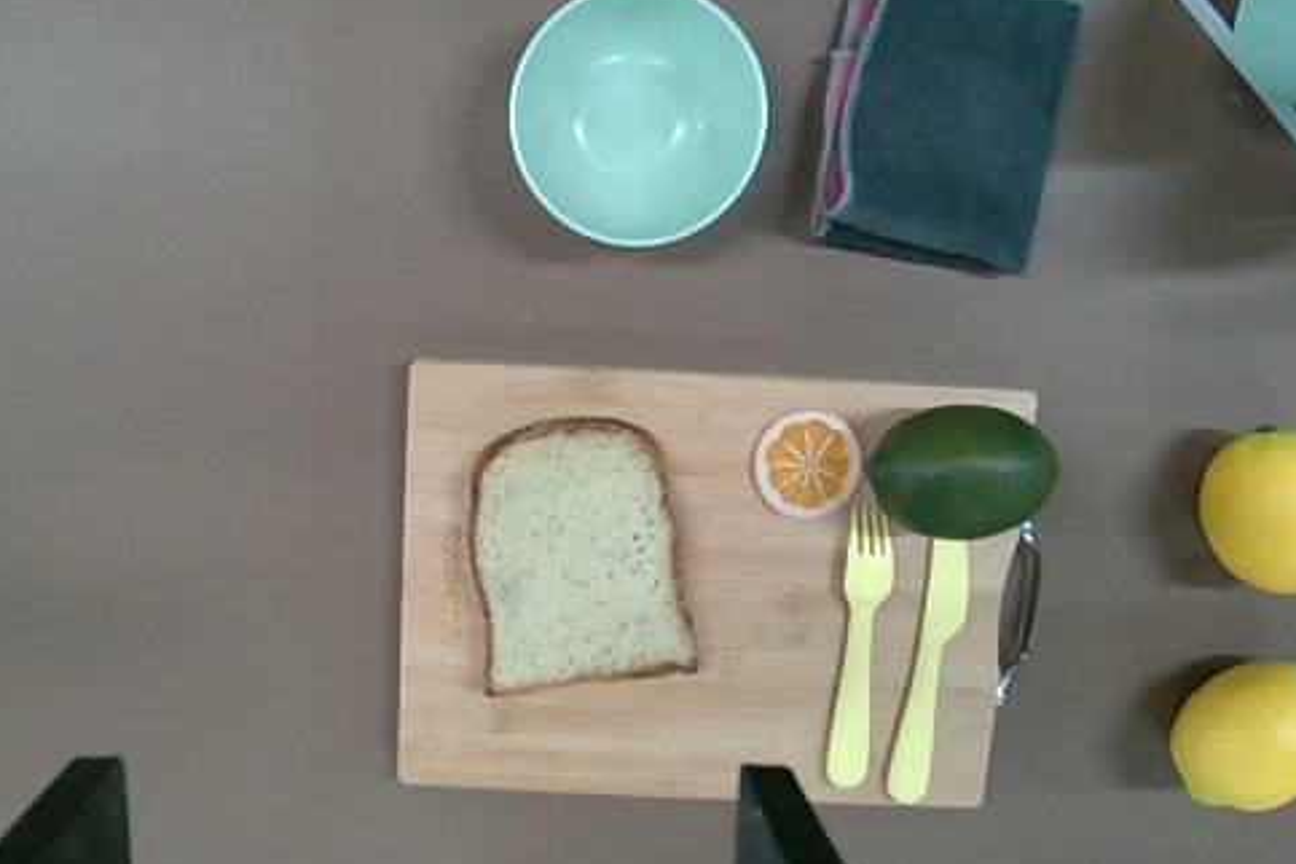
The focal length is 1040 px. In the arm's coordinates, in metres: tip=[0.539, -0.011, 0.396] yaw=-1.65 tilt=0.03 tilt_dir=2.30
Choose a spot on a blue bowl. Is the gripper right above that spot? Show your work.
Blue bowl: at (639, 92)
Where the gripper would land: (498, 424)
Offset right in the picture ≈ 0.072 m
Offset up in the picture ≈ 0.168 m
Picture right, in the arm's axes = (cos(yaw), sin(yaw)) = (cos(-1.65), sin(-1.65)) = (-0.079, -0.997)
Picture up, in the arm's axes = (-sin(yaw), cos(yaw)) = (0.997, -0.079)
Move = offset right × picture right + offset up × picture up = 0.072 × (-0.079, -0.997) + 0.168 × (0.997, -0.079) = (0.162, -0.085) m
Target = tip + move = (0.539, -0.011) + (0.162, -0.085) = (0.701, -0.096) m
Distance to move = √(0.162² + (-0.085)²) = 0.183 m
Lined up (within 0.02 m)? 0.183 ≥ 0.02, so no
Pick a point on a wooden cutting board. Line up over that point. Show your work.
Wooden cutting board: at (763, 575)
Where the gripper would land: (498, 424)
Offset right in the picture ≈ 0.141 m
Offset up in the picture ≈ -0.084 m
Picture right, in the arm's axes = (cos(yaw), sin(yaw)) = (cos(-1.65), sin(-1.65)) = (-0.079, -0.997)
Picture up, in the arm's axes = (-sin(yaw), cos(yaw)) = (0.997, -0.079)
Move = offset right × picture right + offset up × picture up = 0.141 × (-0.079, -0.997) + (-0.084) × (0.997, -0.079) = (-0.095, -0.134) m
Target = tip + move = (0.539, -0.011) + (-0.095, -0.134) = (0.444, -0.145) m
Distance to move = √((-0.095)² + (-0.134)²) = 0.164 m
Lined up before the move (within 0.02 m)? 0.164 ≥ 0.02, so no
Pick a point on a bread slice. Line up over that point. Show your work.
Bread slice: at (572, 527)
Where the gripper would land: (498, 424)
Offset right in the picture ≈ 0.038 m
Offset up in the picture ≈ -0.055 m
Picture right, in the arm's axes = (cos(yaw), sin(yaw)) = (cos(-1.65), sin(-1.65)) = (-0.079, -0.997)
Picture up, in the arm's axes = (-sin(yaw), cos(yaw)) = (0.997, -0.079)
Move = offset right × picture right + offset up × picture up = 0.038 × (-0.079, -0.997) + (-0.055) × (0.997, -0.079) = (-0.058, -0.034) m
Target = tip + move = (0.539, -0.011) + (-0.058, -0.034) = (0.481, -0.045) m
Distance to move = √((-0.058)² + (-0.034)²) = 0.067 m
Lined up before the move (within 0.02 m)? 0.067 ≥ 0.02, so no
